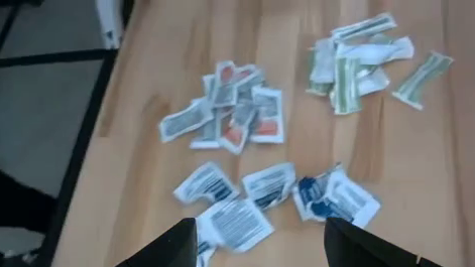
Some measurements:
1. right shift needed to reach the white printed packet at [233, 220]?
No.
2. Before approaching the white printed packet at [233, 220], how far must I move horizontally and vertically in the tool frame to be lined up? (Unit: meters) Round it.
0.01 to the left, 0.08 down
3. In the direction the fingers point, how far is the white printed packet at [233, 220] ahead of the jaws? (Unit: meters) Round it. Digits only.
0.17
